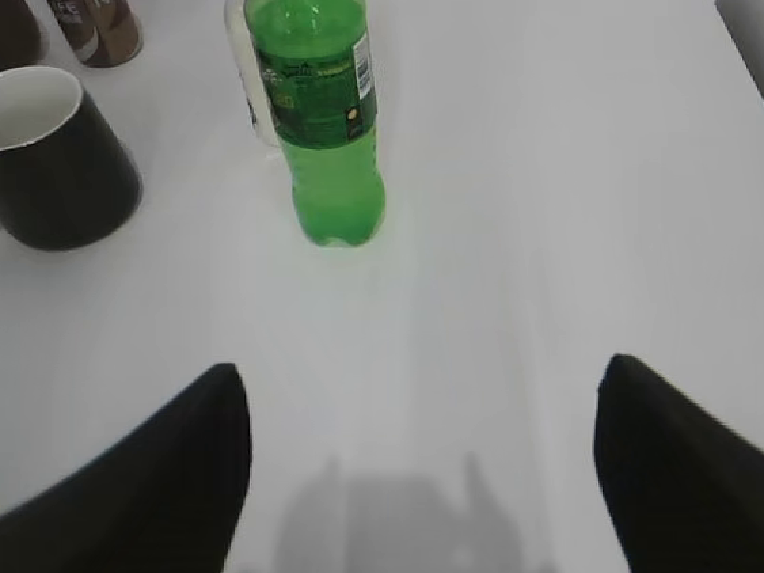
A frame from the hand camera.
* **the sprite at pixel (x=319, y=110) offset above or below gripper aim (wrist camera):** up 0.011 metres
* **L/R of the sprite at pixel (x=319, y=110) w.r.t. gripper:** left
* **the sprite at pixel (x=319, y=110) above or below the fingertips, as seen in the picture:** above
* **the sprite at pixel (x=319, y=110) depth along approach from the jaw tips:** 0.234 metres
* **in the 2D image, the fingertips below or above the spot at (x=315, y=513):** above
